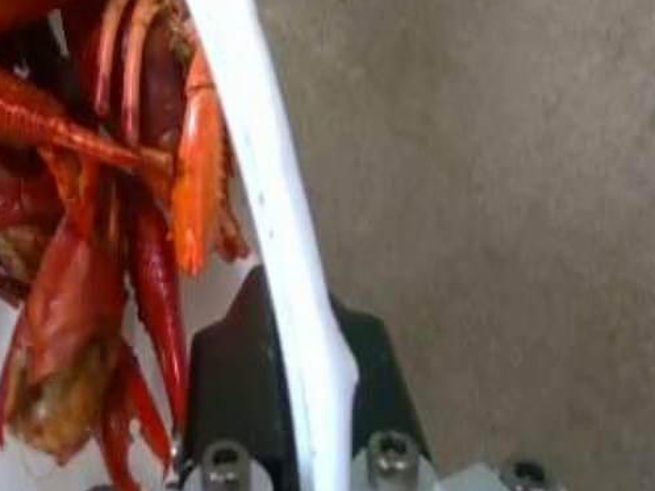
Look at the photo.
As far as I can tell, the spot at (480,263) is 29.6 in from the camera.
Between the spot at (641,149) and the spot at (646,266), the distance is 3.6 in.
Measured from the camera, the spot at (416,112) is 29.1 in away.
Relative to the camera, the spot at (392,112) sits at a depth of 29.3 in.
The spot at (646,266) appears at a camera distance of 28.0 in.
